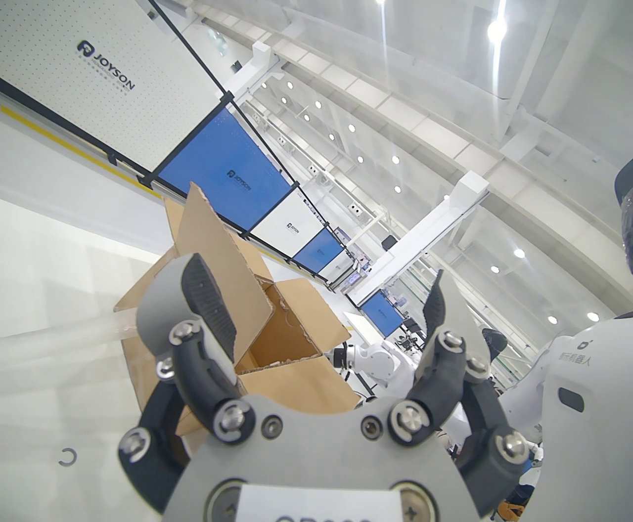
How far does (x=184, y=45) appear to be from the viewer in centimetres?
169.8

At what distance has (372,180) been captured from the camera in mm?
7407

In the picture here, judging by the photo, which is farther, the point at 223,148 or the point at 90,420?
the point at 223,148

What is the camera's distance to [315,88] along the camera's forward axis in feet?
22.76

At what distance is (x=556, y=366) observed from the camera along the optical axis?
35.6 cm

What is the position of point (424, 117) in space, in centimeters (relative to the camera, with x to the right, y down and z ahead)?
(239.8, -340.1, 543.7)

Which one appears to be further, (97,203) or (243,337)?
(97,203)

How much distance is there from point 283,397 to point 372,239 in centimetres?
704.2

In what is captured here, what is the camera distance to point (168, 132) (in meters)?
2.07

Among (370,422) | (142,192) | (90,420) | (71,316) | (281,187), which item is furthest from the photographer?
(281,187)

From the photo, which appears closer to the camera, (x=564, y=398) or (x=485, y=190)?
(x=564, y=398)

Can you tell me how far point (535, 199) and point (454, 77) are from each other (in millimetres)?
2936

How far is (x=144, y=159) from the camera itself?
82.96 inches

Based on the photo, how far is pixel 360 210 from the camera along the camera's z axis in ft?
24.16

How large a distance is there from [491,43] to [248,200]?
191.62 inches

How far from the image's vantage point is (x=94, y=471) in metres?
0.23

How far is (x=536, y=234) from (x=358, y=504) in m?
6.70

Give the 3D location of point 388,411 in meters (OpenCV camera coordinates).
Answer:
(0.017, 0.040, 0.061)

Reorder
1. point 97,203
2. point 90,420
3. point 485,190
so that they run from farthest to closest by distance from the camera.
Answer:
point 485,190, point 97,203, point 90,420

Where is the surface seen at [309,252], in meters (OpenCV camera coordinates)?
(-0.258, -0.185, 5.025)

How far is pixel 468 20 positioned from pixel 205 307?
6.00m

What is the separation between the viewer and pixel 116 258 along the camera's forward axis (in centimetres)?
46.9

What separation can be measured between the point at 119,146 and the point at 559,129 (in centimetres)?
645.3
